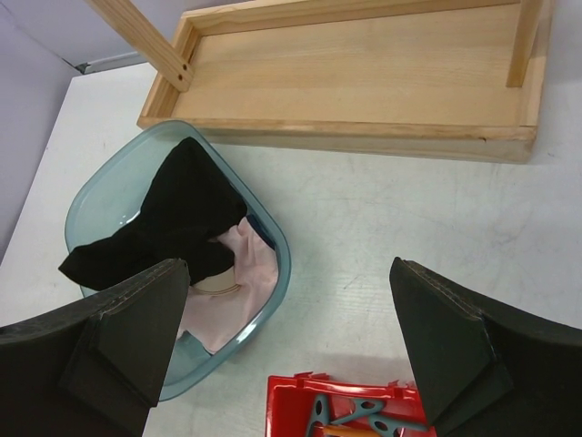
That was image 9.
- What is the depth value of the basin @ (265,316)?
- Around 36.4 centimeters
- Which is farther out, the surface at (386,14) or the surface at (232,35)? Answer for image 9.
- The surface at (232,35)
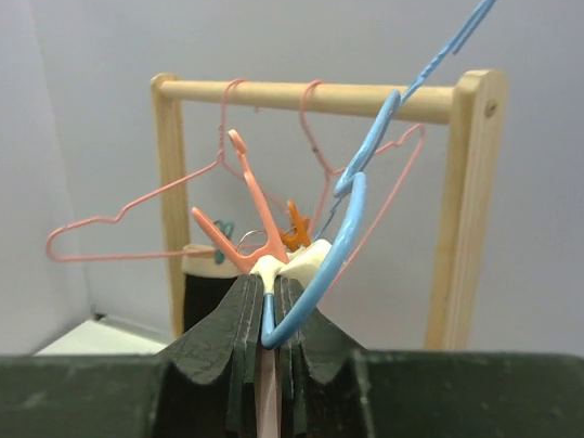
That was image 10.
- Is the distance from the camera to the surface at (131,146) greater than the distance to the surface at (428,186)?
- Yes
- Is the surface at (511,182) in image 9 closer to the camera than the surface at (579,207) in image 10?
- Yes
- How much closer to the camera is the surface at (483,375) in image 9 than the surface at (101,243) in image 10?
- 91.4 centimeters
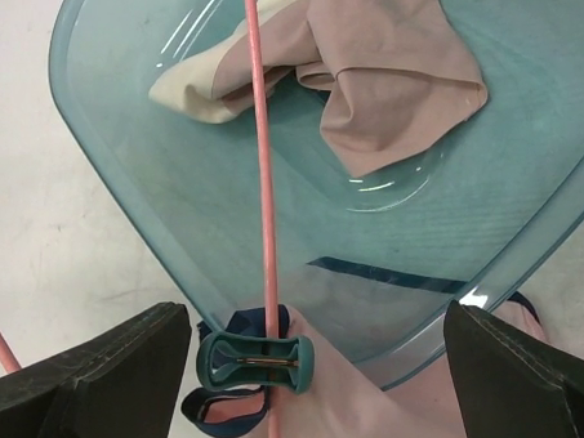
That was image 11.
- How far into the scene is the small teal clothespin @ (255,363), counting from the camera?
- Around 16.8 centimeters
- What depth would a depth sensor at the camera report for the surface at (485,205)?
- Around 27.9 centimeters
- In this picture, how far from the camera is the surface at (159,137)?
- Around 43.5 centimeters
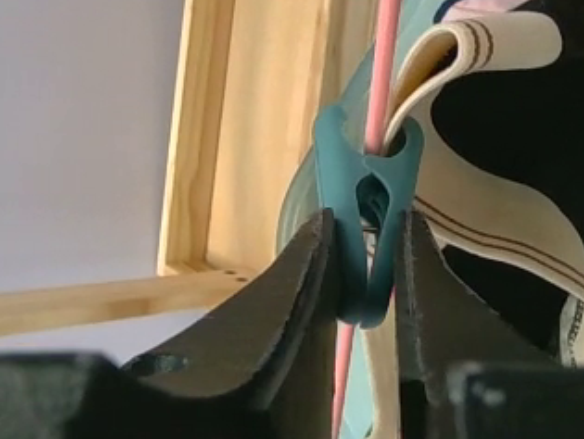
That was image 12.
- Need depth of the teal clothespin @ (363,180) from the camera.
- Around 14.8 centimeters
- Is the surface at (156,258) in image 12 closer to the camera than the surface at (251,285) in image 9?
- No
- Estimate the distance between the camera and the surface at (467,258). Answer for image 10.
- Around 34.6 centimeters
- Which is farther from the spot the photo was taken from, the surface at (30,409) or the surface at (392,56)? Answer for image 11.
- The surface at (392,56)
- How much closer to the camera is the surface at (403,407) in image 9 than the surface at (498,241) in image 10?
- 29.3 centimeters
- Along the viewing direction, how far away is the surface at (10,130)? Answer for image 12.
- Around 68.8 centimeters
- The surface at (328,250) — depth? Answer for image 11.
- Around 32.9 centimeters
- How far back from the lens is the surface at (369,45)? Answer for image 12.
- Around 56.7 centimeters
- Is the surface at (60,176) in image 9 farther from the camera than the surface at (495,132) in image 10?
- Yes
